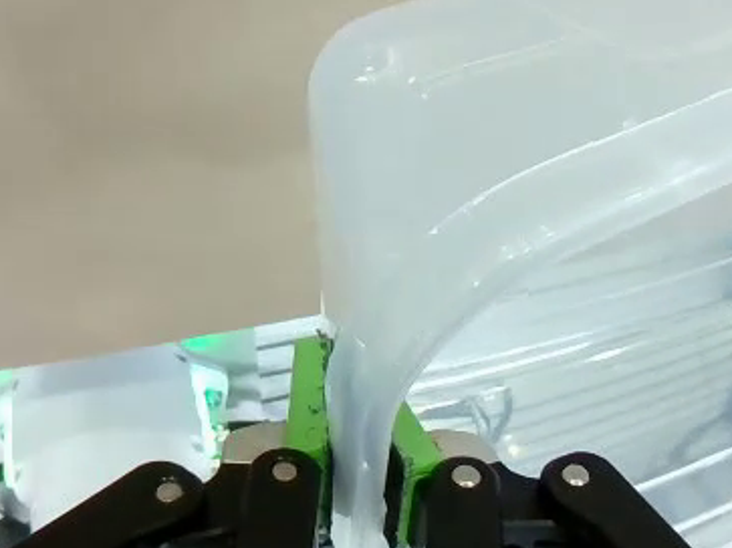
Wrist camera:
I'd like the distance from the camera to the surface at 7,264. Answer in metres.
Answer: 0.305 metres
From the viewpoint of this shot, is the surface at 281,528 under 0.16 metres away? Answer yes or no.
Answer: yes
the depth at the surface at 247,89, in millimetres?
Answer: 296 millimetres
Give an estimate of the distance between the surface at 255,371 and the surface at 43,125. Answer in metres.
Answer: 0.330 metres
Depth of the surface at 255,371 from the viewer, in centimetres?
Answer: 57.1 centimetres
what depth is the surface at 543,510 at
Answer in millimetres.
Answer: 111 millimetres
